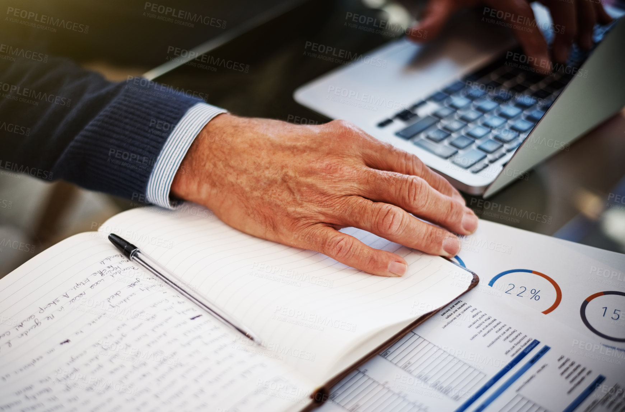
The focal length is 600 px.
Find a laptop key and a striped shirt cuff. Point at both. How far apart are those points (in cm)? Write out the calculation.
Laptop key: at (417, 127), depth ≈ 43.1 cm
Striped shirt cuff: at (177, 152), depth ≈ 39.6 cm
Offset across the image ≈ 16.7 cm
Depth offset = 43.1 - 39.6 = 3.5 cm
Total distance = sqrt(offset across the image^2 + depth offset^2) = sqrt(16.7^2 + 3.5^2) = 17.1 cm
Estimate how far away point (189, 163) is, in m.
0.40
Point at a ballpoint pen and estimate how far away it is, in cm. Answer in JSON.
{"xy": [176, 283], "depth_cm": 33.4}
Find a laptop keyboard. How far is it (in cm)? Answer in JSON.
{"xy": [486, 111], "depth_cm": 44.5}
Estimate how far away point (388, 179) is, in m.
0.37
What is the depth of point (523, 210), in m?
0.40
